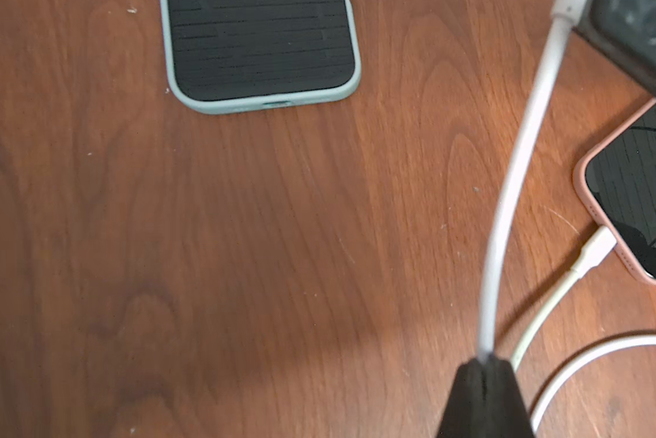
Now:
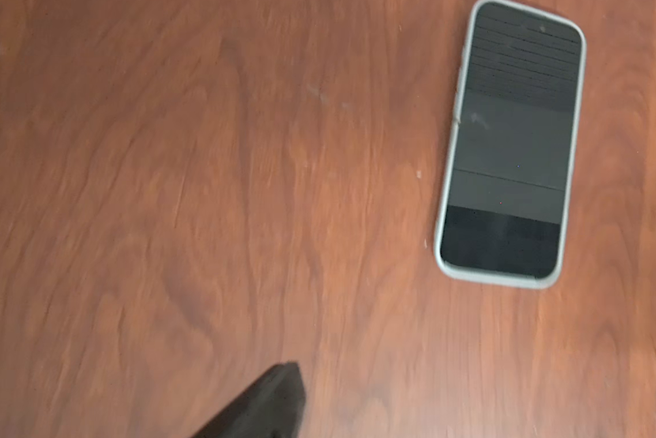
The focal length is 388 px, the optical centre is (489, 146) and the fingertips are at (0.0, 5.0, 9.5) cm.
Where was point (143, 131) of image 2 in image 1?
out of view
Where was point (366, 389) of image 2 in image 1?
[126, 287]
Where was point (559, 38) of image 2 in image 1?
out of view
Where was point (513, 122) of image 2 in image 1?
out of view
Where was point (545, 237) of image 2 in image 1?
[329, 37]
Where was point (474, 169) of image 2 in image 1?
out of view
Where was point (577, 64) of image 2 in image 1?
out of view
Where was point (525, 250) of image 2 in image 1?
[305, 57]
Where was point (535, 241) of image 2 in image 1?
[317, 44]
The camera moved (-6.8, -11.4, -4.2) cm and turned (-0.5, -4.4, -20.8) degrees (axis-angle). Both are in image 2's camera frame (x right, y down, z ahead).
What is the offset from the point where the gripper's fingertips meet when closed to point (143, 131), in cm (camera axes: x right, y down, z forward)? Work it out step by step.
Match in image 1: out of view, so can't triangulate
Depth ≈ 17.7 cm
Right of the camera = (x - centre x) * depth / focal length = (143 - 489) * 17.7 / 388 = -15.8 cm
Down from the camera = (y - centre y) * depth / focal length = (131 - 146) * 17.7 / 388 = -0.7 cm
From the fingertips = (right, down, depth) - fingertips = (-15.8, -0.7, 17.7) - (0.0, 5.0, 9.5) = (-15.8, -5.7, 8.2) cm
Between the fingers? no
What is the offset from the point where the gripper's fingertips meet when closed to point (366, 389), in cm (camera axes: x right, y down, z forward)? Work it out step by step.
Match in image 1: (126, 287)
Lens distortion: small
Corrected for the turn = (126, 287) rotated by (0.5, 4.4, 20.8) degrees = (155, 151)
Parallax in y = 151 - 389 = -238 px
Pixels from centre = 151 - 146 = 5 px
Depth = (focal length * move down - pixels from centre * move ahead) / parallax = (388 * (-11.4) - 5 * (-4.2)) / (-238) = (-4423.2 - (-21)) / (-238) = -4402.2 / (-238) = 18.5 cm
Right of the camera ≈ -5.9 cm
Down from the camera ≈ 10.8 cm
From the fingertips = (right, down, depth) - fingertips = (-5.9, 10.8, 18.5) - (0.0, 5.0, 9.5) = (-5.9, 5.8, 9.0) cm
Between the fingers? no
